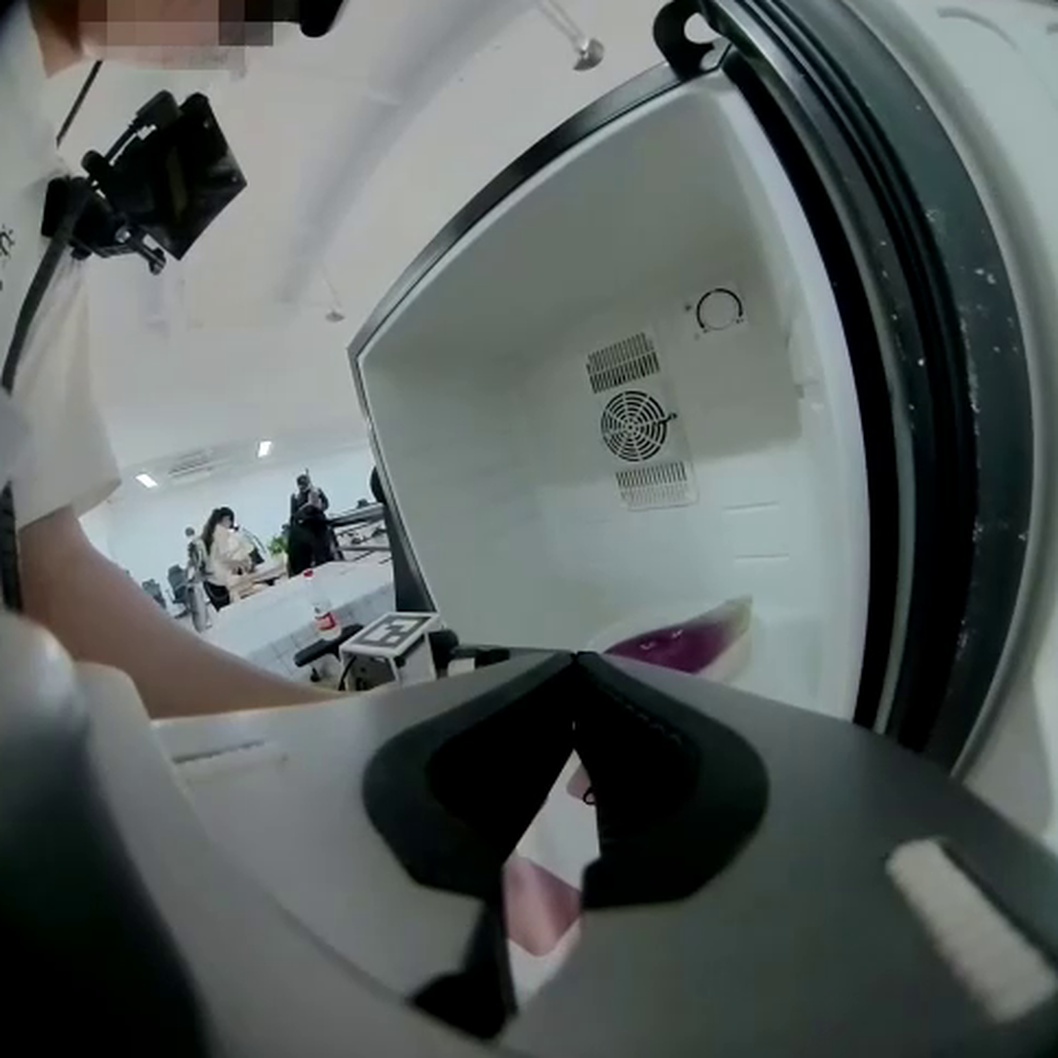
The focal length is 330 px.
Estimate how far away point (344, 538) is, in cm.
236.5
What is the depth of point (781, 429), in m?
0.30
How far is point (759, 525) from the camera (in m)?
0.34
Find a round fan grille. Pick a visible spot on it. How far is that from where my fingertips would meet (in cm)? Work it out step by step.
Where the fingertips would meet: at (558, 655), depth: about 10.7 cm
Round fan grille: at (635, 420), depth: about 38.5 cm
Forward = object depth - fingertip depth = 38.5 - 10.7 = 27.8 cm
Right of the fingertips: about 7.5 cm
Down from the fingertips: about -14.8 cm
Straight-line distance = sqrt(forward^2 + right^2 + down^2) = sqrt(27.8^2 + 7.5^2 + (-14.8)^2) = 32.4 cm
